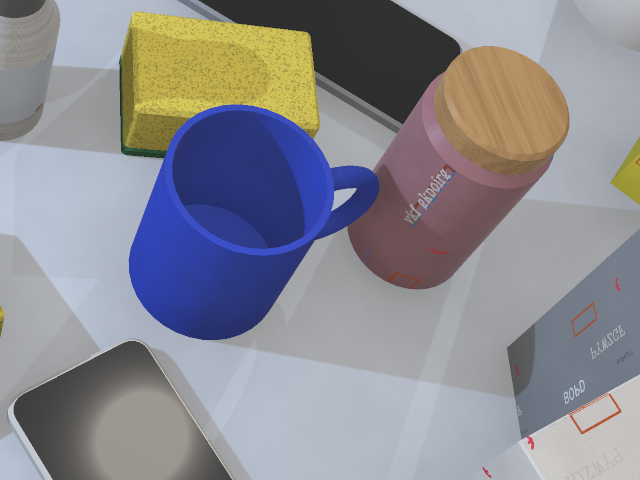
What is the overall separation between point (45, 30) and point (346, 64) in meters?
0.182

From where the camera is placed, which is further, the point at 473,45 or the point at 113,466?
the point at 473,45

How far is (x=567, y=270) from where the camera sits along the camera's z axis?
0.624 meters

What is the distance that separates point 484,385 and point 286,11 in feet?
0.733

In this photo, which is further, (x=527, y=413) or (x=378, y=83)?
(x=378, y=83)

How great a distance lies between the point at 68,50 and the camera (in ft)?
1.944

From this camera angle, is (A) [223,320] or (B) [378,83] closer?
(A) [223,320]

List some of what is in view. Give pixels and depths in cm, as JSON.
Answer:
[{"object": "mug", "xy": [241, 203], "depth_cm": 56.4}, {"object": "sponge", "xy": [208, 75], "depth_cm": 56.2}]

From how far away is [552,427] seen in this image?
1.271 ft

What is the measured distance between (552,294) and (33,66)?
281mm

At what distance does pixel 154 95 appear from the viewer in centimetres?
54.7

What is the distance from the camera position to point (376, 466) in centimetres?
53.8

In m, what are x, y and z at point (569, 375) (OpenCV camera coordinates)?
(0.110, 0.060, 0.529)

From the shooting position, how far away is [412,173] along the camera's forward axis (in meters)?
0.519

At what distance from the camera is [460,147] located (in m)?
0.490

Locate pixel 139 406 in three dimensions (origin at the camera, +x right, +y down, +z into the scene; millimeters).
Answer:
(-77, 71, 508)

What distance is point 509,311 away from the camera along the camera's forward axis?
600mm

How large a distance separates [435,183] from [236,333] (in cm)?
11.5
